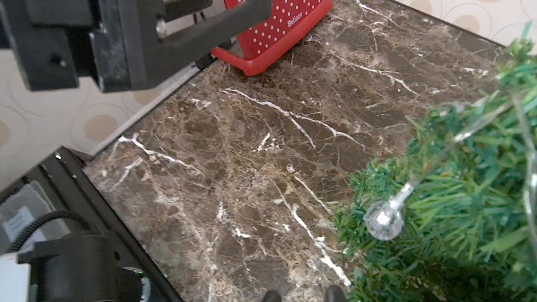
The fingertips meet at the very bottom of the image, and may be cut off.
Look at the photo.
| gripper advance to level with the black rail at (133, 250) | 0.229 m |
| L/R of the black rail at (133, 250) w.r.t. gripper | Left |
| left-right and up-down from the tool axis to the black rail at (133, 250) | Left 0.258 m / down 0.215 m |
